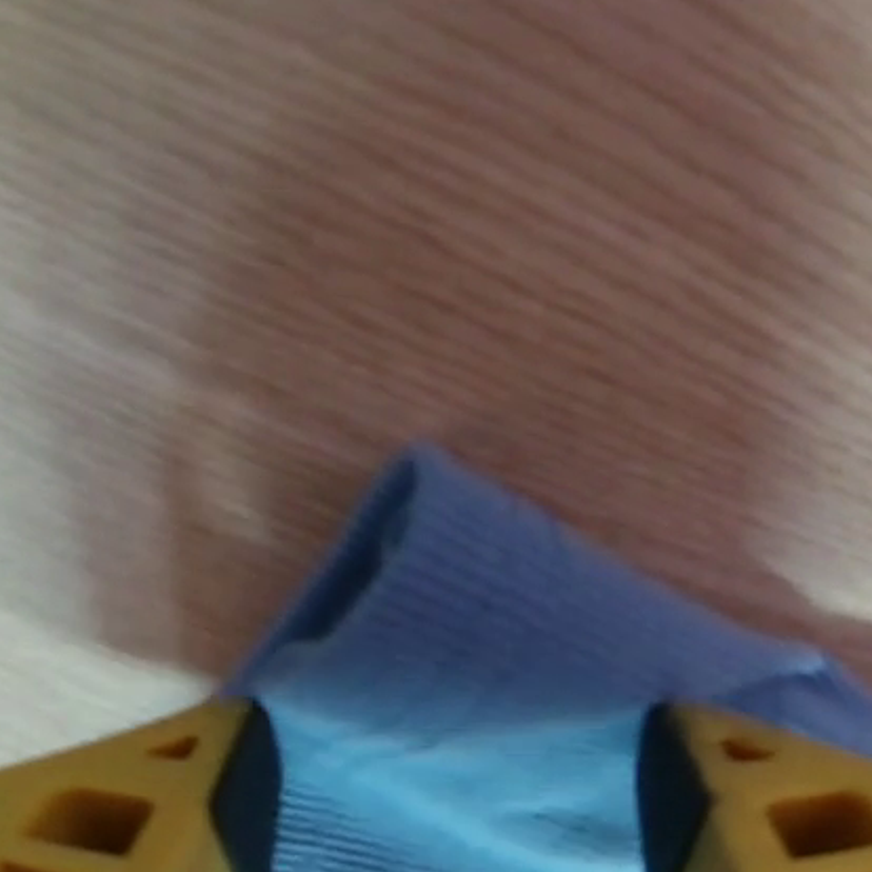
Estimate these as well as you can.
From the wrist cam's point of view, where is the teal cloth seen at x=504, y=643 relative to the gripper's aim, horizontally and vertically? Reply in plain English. Go 0.4 centimeters to the right and 1.2 centimeters up.
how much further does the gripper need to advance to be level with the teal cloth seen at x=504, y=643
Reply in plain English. Approximately 0.5 centimeters.
